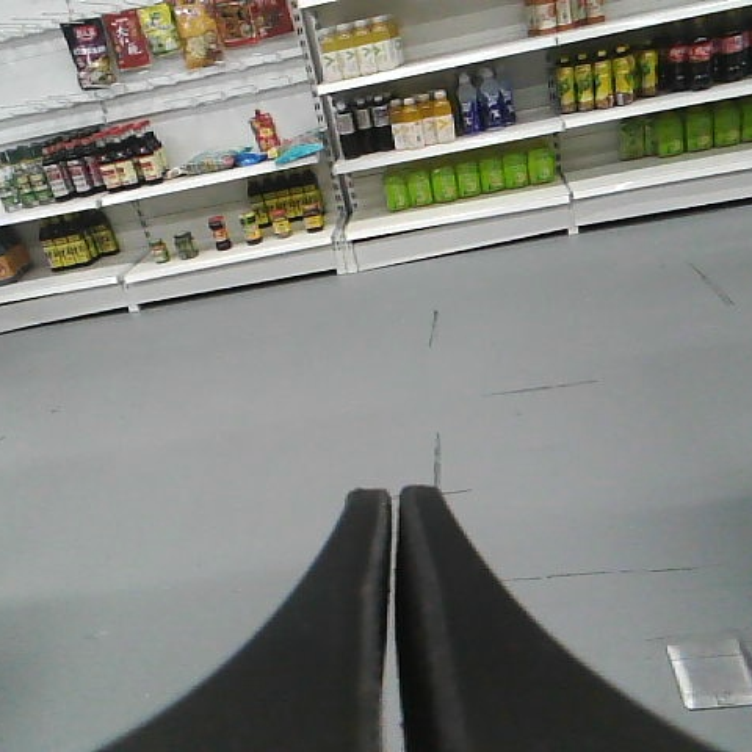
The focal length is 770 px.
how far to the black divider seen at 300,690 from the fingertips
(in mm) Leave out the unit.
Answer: 55
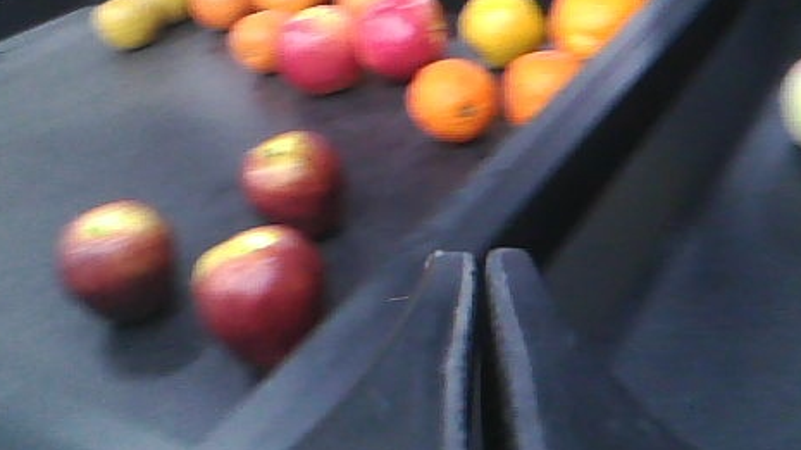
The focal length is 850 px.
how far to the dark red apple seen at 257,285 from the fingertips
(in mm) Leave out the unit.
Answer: 406
